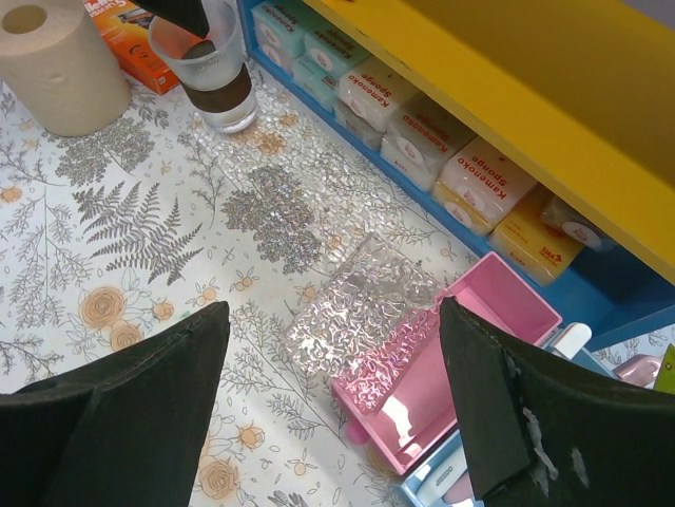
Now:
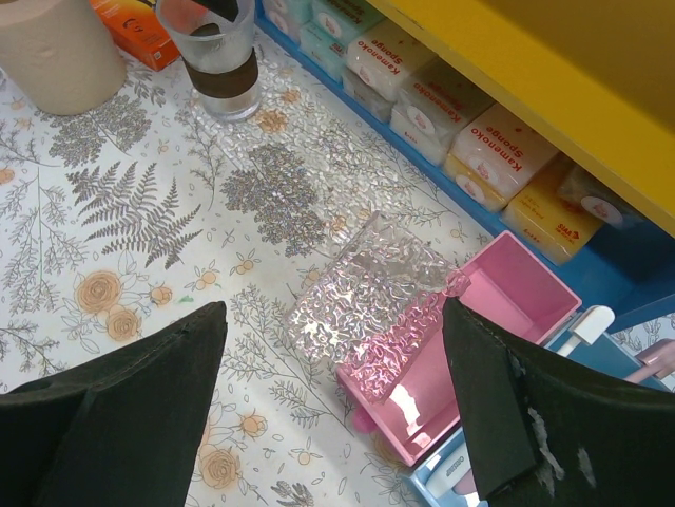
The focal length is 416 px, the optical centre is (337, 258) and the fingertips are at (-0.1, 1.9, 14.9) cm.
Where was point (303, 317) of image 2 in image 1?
[300, 333]
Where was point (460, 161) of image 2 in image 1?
[448, 188]
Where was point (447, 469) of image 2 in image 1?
[437, 479]
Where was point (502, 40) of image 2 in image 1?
[484, 81]
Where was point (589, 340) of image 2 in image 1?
[568, 355]
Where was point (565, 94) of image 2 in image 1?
[543, 131]
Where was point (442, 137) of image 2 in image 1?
[430, 166]
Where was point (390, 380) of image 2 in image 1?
[382, 393]
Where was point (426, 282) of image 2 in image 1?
[416, 301]
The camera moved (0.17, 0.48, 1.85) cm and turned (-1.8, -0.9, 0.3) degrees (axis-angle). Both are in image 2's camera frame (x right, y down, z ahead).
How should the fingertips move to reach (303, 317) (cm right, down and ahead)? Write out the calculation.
Same point in image 1: (300, 333)
Lens distortion: small
Without the rotation = (300, 333) rotated by (1.8, 0.9, -0.3) degrees = (307, 320)
Parallax in x = 307 - 303 = 4 px, too small to triangulate
Depth ≈ 25.9 cm
Right of the camera = (x - centre x) · depth / focal length = (303 - 337) · 25.9 / 416 = -2.1 cm
Down from the camera = (y - centre y) · depth / focal length = (317 - 258) · 25.9 / 416 = 3.7 cm
Offset = (right, down, depth) - fingertips = (-2.1, 3.7, 25.9) - (-0.1, 1.9, 14.9) = (-2.0, 1.8, 11.0) cm
Is that point where the fingertips would close? no
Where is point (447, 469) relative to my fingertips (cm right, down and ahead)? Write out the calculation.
Same point in image 1: (437, 479)
Lens distortion: small
Without the rotation = (437, 479) rotated by (1.8, 0.9, -0.3) degrees = (443, 463)
Parallax in y = 463 - 469 = -6 px, too small to triangulate
Depth ≈ 29.6 cm
Right of the camera ≈ 7.9 cm
Down from the camera ≈ 15.2 cm
Offset = (right, down, depth) - fingertips = (7.9, 15.2, 29.6) - (-0.1, 1.9, 14.9) = (8.0, 13.3, 14.7) cm
Is that point where the fingertips would close? no
